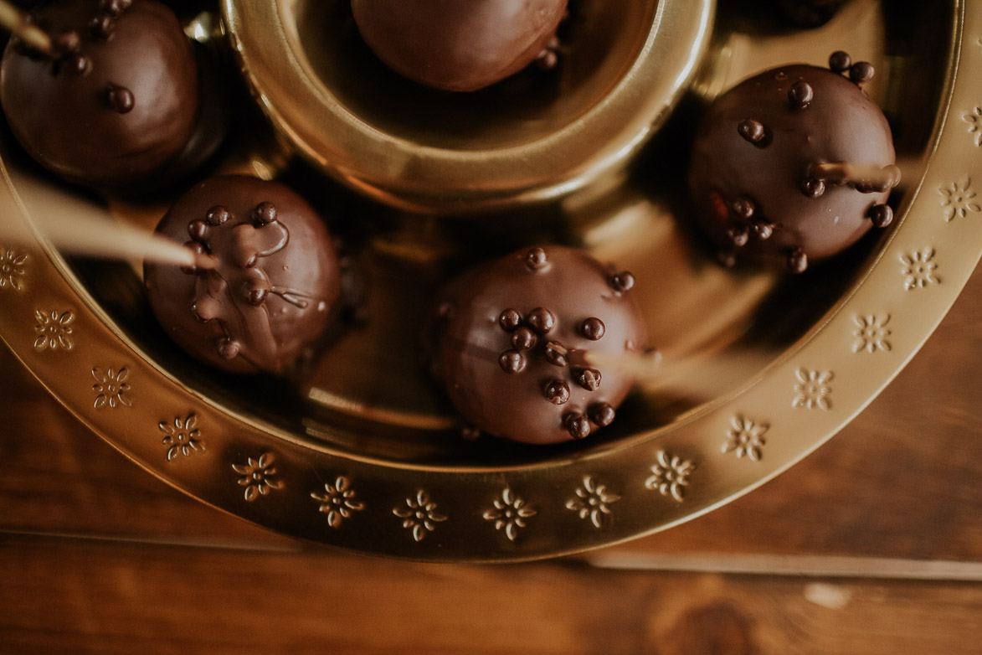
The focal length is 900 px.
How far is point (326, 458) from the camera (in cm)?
16.5
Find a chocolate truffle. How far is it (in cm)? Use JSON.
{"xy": [793, 164], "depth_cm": 15.7}
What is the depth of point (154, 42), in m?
0.16
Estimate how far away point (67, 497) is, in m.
0.19
